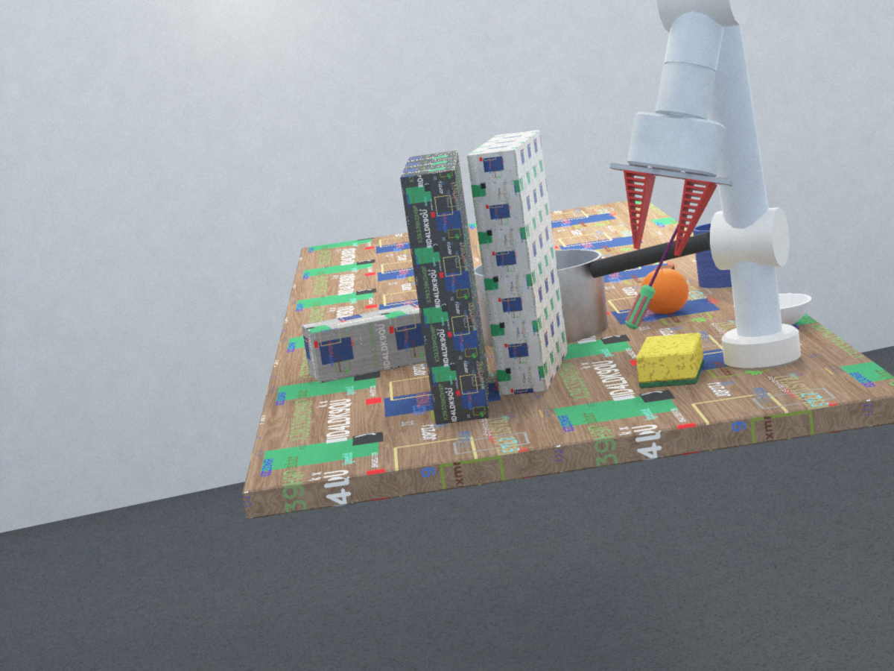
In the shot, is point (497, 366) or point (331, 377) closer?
point (497, 366)

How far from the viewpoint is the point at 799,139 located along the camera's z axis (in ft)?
18.191

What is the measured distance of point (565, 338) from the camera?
2.133m

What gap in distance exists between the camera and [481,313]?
2.245 meters

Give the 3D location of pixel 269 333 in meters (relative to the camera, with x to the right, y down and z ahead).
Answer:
(-0.532, -0.006, 5.167)

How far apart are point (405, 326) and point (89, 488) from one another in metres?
3.108

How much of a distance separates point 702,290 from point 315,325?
0.567m

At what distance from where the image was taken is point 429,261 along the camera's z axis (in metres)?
1.843

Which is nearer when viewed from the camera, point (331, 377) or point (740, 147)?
point (740, 147)

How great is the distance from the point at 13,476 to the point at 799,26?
2.794m

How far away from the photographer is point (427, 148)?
5.213 meters

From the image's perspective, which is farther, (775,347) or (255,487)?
(775,347)

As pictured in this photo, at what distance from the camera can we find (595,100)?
5.335 metres

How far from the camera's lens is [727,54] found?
183.4cm

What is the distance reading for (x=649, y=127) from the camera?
1.655m

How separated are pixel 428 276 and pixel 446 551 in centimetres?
253.7

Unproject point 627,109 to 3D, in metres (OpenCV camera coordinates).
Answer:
(0.562, -0.701, 5.369)
